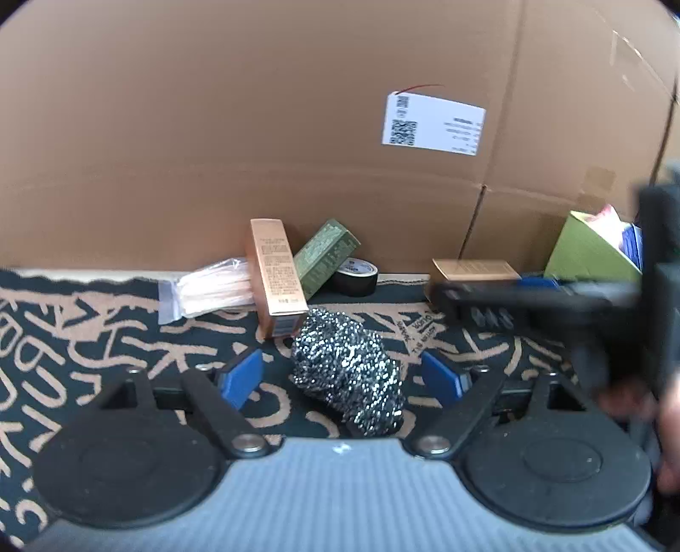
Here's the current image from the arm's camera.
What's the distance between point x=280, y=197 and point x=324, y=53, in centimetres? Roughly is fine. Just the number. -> 11
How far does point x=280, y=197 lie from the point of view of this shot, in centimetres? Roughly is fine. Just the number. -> 23
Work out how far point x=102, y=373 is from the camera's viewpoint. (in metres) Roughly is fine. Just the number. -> 0.15
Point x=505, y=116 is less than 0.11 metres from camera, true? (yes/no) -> No
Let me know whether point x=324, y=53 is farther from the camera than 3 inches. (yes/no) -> Yes
